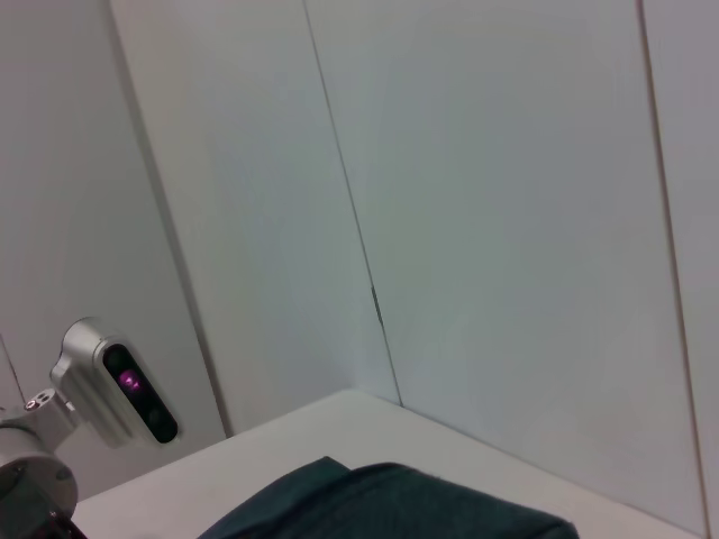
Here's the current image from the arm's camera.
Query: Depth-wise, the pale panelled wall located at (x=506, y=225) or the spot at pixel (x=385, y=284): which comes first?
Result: The pale panelled wall located at (x=506, y=225).
